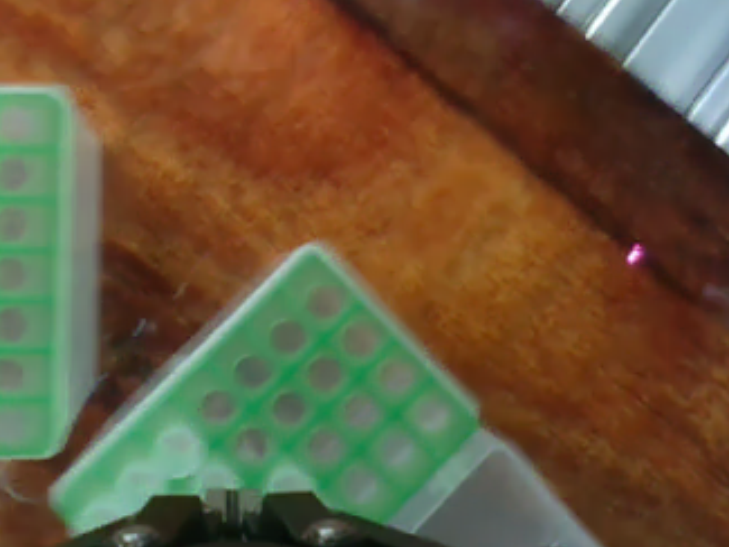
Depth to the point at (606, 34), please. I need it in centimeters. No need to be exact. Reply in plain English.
The distance between the lens and the point at (606, 34) is 49 cm.

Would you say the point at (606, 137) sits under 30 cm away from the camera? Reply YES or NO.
NO

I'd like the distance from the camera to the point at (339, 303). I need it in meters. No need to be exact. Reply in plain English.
The point at (339, 303) has a depth from the camera of 0.34 m.

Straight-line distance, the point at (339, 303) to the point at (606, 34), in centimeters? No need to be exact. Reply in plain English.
The distance separating the point at (339, 303) and the point at (606, 34) is roughly 23 cm.

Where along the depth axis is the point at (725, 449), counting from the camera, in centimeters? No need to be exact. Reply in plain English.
From the lens, the point at (725, 449) is about 51 cm away.

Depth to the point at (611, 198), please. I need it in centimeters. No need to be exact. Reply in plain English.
The point at (611, 198) is at a depth of 50 cm.

